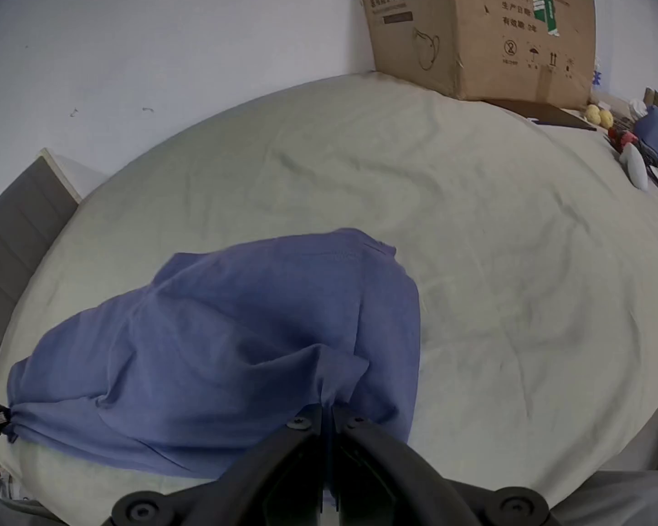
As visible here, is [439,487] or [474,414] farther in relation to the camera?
[474,414]

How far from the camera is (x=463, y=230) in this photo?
0.653ft

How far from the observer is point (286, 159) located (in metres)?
0.35

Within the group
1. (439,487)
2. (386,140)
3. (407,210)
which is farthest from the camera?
(386,140)

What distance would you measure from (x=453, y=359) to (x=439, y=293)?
4.8cm

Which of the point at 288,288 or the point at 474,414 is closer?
the point at 474,414

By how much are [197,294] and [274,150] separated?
0.948ft

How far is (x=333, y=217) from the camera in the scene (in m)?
0.24

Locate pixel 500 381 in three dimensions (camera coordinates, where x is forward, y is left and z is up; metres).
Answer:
(0.119, -0.101, -0.067)

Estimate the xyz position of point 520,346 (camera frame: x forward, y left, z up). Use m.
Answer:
(0.129, -0.122, -0.049)

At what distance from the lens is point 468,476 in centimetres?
9.0

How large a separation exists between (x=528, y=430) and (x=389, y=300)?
0.12 metres

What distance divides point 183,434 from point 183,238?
0.22 m

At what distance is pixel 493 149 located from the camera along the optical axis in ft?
0.93

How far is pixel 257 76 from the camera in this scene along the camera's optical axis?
813 millimetres

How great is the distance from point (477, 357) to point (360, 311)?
0.255 ft

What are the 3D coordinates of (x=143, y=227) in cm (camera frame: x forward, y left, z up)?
(33.7, 28.8, 6.4)

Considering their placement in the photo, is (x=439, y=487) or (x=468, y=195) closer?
(x=439, y=487)

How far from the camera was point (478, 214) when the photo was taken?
0.683 feet

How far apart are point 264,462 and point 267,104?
2.818 feet

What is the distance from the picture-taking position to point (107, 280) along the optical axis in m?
0.27

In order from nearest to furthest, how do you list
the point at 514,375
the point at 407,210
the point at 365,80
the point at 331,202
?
1. the point at 514,375
2. the point at 407,210
3. the point at 331,202
4. the point at 365,80

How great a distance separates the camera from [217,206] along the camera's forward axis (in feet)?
1.00
